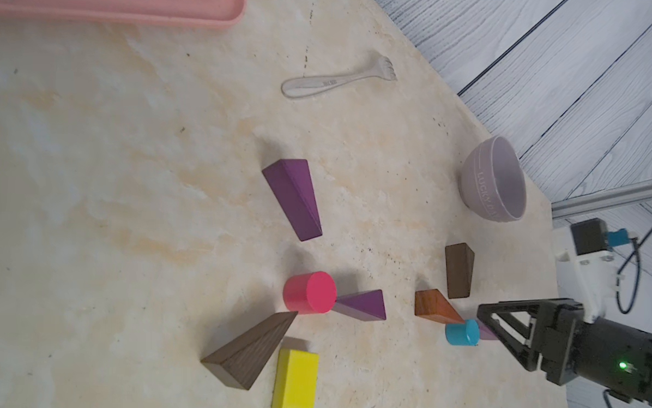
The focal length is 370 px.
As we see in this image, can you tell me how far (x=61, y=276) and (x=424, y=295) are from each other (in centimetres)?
32.1

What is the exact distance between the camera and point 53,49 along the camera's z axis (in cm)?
22.1

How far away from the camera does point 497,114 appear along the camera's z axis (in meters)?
0.640

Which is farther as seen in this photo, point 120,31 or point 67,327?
point 120,31

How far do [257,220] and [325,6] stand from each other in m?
0.245

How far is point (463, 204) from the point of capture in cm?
52.6

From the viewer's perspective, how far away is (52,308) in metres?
0.193

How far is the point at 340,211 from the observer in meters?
0.353

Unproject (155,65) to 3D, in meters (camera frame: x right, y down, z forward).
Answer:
(-0.114, -0.087, 0.259)

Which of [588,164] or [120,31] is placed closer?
[120,31]

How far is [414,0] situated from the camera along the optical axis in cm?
49.0

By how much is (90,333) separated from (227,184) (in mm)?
121

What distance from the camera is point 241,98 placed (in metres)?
0.303

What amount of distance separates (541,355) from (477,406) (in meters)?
0.158

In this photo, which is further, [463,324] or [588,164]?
[588,164]

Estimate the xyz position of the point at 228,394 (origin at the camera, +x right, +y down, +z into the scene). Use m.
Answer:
(-0.064, 0.120, 0.241)

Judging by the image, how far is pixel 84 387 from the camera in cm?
19.3

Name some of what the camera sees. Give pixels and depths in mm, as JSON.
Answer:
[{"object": "lilac bowl", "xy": [493, 179], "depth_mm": 464}]
